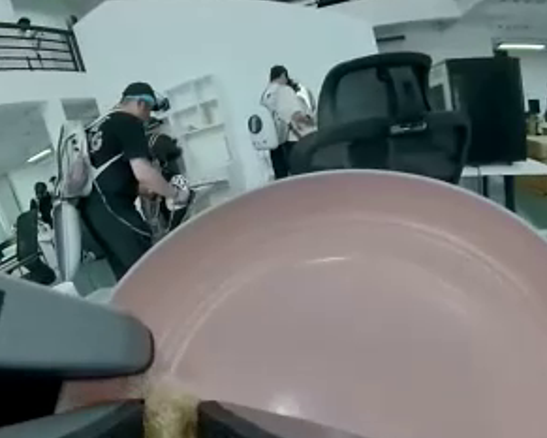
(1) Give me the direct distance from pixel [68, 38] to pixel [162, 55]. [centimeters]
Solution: 186.3 cm
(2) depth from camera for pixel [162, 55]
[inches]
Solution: 127.4 in
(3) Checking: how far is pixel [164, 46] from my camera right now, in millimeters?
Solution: 3195 mm
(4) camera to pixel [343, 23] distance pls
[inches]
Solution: 118.7 in
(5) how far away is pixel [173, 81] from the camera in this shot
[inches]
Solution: 131.0 in
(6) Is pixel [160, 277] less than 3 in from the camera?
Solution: No
